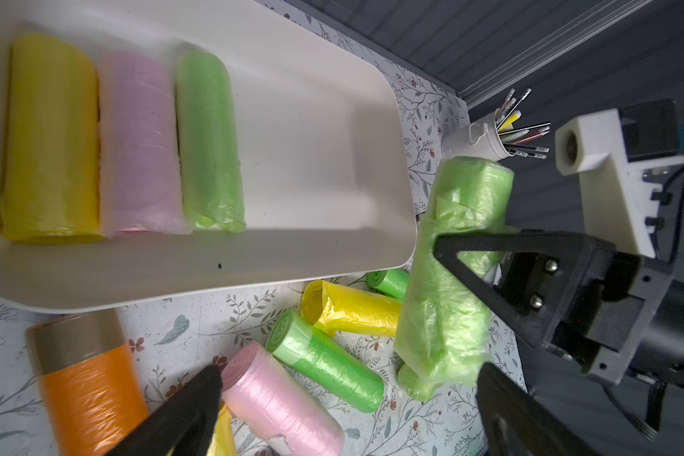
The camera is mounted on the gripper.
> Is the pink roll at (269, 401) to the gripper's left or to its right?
Left
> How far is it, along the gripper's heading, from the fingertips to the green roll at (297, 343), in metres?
0.115 metres
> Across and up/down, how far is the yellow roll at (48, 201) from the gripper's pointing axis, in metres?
Left by 0.188 metres and up by 0.030 metres
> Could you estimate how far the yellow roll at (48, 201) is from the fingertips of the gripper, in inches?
8.3 inches
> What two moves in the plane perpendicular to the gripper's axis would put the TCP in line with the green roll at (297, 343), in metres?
Left by 0.048 metres and down by 0.116 metres
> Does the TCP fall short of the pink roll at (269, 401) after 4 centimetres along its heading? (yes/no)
Yes
